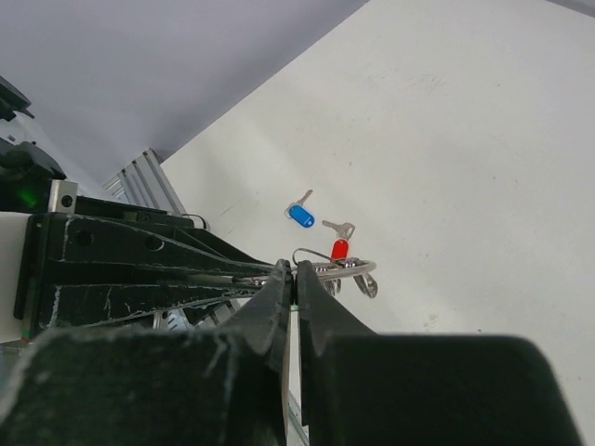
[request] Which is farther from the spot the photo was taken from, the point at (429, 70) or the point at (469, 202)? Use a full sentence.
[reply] Comparing the point at (429, 70) with the point at (469, 202), the object at greater depth is the point at (429, 70).
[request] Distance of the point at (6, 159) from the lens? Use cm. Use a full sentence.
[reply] Seen from the camera, the point at (6, 159) lies at a depth of 25.8cm.
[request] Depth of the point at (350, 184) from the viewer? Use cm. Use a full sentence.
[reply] The distance from the camera to the point at (350, 184) is 57.1cm.
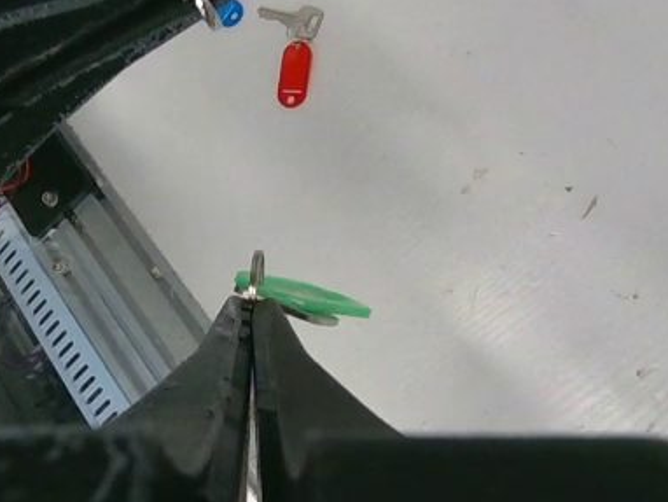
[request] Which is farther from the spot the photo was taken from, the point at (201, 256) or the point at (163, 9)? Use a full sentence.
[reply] Comparing the point at (201, 256) with the point at (163, 9), the object at greater depth is the point at (201, 256).
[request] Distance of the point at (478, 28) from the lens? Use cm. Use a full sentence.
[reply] Seen from the camera, the point at (478, 28) lies at a depth of 45.6cm.
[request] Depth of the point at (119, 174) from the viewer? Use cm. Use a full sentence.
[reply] The distance from the camera to the point at (119, 174) is 52.3cm.
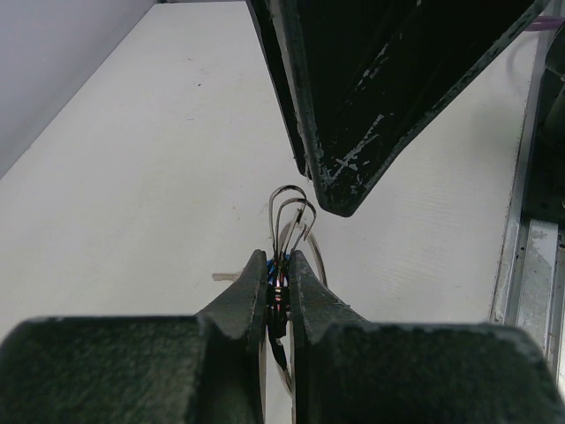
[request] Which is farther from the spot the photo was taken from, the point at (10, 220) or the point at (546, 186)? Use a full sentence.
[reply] Comparing the point at (10, 220) with the point at (546, 186), the object at greater depth is the point at (10, 220).
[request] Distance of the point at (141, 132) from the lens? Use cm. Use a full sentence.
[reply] Seen from the camera, the point at (141, 132) lies at a depth of 52.2cm.
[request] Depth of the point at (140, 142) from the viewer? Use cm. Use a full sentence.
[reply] The distance from the camera to the point at (140, 142) is 51.0cm.
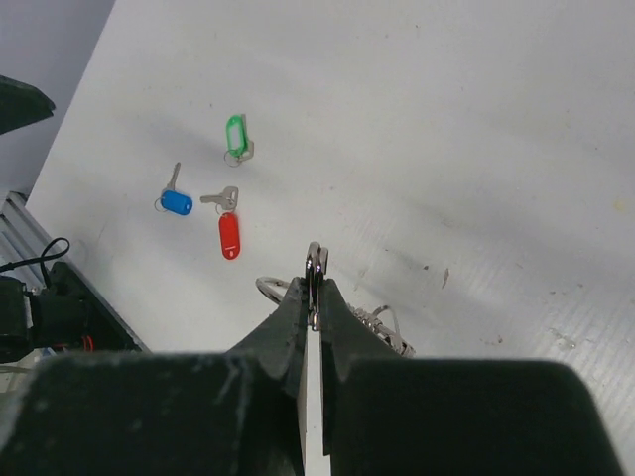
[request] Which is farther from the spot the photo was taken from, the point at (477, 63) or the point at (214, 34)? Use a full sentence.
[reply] Comparing the point at (477, 63) with the point at (214, 34), the object at greater depth is the point at (214, 34).
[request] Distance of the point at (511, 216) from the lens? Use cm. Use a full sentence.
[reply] Seen from the camera, the point at (511, 216) lies at a depth of 27.6cm.
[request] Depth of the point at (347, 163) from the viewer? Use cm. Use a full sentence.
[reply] The distance from the camera to the point at (347, 163) is 34.5cm.
